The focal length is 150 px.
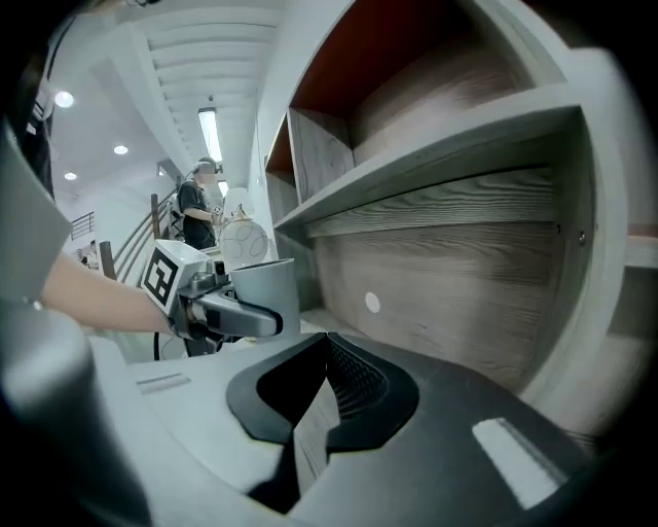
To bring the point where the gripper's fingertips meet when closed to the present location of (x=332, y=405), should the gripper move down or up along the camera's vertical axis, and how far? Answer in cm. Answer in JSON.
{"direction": "down", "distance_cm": 20.4}

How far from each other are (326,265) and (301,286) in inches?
5.77

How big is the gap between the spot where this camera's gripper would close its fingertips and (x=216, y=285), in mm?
162

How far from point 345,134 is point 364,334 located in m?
0.49

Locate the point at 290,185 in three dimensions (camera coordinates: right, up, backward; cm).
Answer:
(-14.3, 27.2, -52.5)

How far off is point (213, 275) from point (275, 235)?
368mm

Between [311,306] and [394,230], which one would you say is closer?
[394,230]

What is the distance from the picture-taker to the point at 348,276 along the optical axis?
1.366ft

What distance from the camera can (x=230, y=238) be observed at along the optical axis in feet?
1.11

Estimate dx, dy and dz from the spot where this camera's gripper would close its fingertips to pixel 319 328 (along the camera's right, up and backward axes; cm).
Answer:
(-2.7, -16.2, -36.0)

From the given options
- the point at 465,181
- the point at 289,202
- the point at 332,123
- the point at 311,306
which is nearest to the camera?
the point at 465,181

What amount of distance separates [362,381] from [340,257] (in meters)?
0.36

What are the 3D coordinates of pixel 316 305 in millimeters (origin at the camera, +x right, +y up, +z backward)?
(-55, -179, -609)

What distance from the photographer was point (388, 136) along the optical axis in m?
0.21

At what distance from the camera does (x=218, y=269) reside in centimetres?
19.0

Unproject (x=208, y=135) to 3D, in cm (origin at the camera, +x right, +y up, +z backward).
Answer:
(-150.4, 155.0, -130.5)

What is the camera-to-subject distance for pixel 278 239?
535mm

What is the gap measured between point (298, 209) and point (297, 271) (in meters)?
0.34

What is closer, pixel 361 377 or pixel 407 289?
pixel 361 377

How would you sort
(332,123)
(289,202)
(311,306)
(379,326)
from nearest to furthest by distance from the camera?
(332,123) → (379,326) → (289,202) → (311,306)

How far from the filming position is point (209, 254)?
818mm

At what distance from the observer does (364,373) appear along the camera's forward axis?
70 mm

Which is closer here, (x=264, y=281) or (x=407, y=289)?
(x=264, y=281)

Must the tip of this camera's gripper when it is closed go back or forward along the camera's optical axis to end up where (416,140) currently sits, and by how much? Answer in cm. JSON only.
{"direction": "back", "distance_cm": 3.1}

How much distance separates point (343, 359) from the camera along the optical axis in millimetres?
85

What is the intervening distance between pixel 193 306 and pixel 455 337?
351 millimetres

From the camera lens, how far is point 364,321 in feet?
1.28
